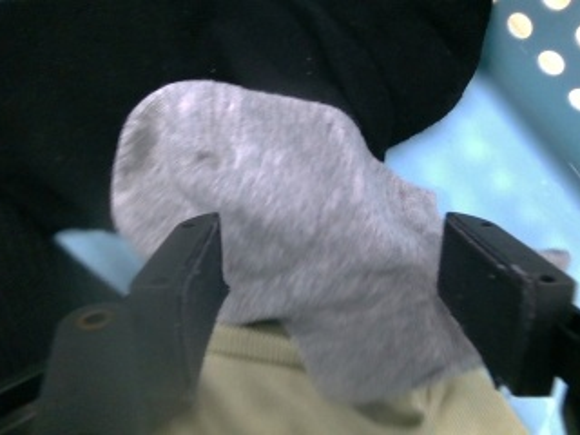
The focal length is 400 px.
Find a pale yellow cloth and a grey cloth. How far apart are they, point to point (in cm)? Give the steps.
Pale yellow cloth: pixel (261, 397), depth ≈ 12.8 cm
Grey cloth: pixel (252, 156), depth ≈ 11.4 cm
Gap in the image plane ≈ 7.6 cm
Depth gap = 12.8 - 11.4 = 1.4 cm
Distance = √(gap in the image plane² + depth gap²) = √(7.6² + 1.4²) = 7.7 cm
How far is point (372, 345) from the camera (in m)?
0.111
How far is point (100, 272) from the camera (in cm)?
13.3
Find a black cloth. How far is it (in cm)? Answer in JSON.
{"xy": [37, 71], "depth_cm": 12.8}
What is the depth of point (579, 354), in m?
0.063
